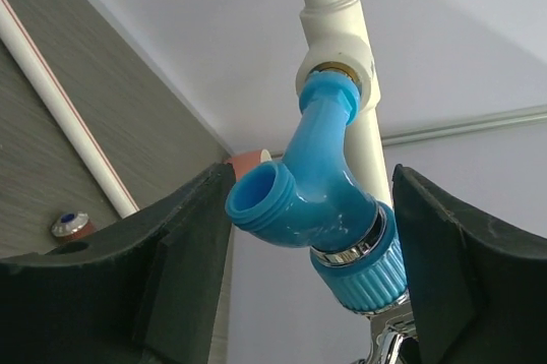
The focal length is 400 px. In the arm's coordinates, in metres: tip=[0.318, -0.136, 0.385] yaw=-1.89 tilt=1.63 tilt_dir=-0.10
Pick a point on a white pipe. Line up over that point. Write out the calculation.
White pipe: pixel (10, 28)
Where the gripper would land: (313, 176)
Gap right in the image ≈ -0.014 m
Gap up in the image ≈ 0.298 m
Image right, in the arm's axes = (cos(yaw), sin(yaw)) = (cos(-1.89), sin(-1.89)) = (-0.314, -0.949)
Image up, in the arm's axes = (-sin(yaw), cos(yaw)) = (0.949, -0.314)
Move = gap right × image right + gap up × image up = -0.014 × (-0.314, -0.949) + 0.298 × (0.949, -0.314) = (0.287, -0.080) m
Target = tip + move = (0.318, -0.136) + (0.287, -0.080) = (0.605, -0.216) m
Distance to move = √(0.287² + (-0.080)²) = 0.298 m
Lined up already (within 0.02 m)? 0.298 ≥ 0.02, so no
